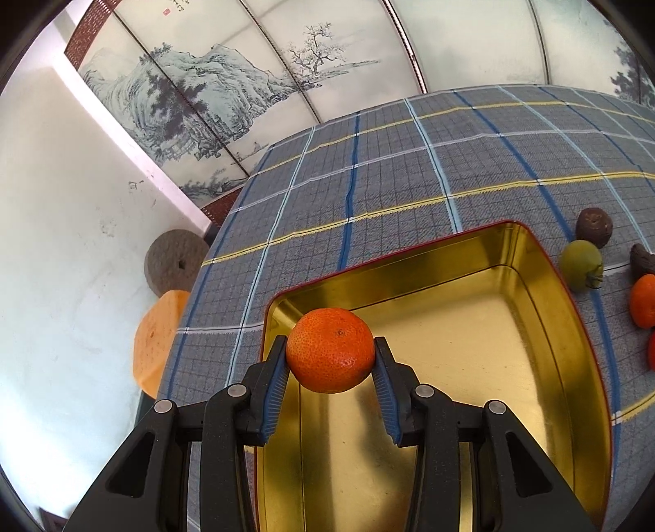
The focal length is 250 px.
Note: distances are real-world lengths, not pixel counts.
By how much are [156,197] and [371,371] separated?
169.1cm

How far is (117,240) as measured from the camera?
1023 millimetres

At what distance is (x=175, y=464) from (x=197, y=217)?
1760 mm

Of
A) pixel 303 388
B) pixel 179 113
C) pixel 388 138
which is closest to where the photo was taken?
pixel 303 388

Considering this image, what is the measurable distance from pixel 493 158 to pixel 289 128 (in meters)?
1.010

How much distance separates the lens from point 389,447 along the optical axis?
125 mm

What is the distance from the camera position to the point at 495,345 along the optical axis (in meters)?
0.129

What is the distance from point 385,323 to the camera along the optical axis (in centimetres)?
17.2

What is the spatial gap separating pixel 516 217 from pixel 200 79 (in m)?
1.249

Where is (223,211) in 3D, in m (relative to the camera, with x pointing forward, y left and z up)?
(1.491, 0.676, 0.421)

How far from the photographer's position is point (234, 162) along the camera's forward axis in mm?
1162

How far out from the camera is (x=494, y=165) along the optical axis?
20.7 centimetres

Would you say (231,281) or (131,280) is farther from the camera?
(131,280)

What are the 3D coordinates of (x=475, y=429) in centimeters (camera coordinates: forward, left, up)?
(6.0, -4.7, -4.9)

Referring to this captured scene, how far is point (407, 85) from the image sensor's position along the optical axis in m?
0.623

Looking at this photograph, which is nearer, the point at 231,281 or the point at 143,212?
the point at 231,281

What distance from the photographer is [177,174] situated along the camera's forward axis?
1.231 metres

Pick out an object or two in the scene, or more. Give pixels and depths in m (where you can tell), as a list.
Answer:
- stone wheel [174,262]: 1.270 m
- orange tangerine [330,350]: 0.098 m
- dark brown fruit [594,227]
- green fruit [580,265]
- empty gold tin tray [545,287]: 0.102 m
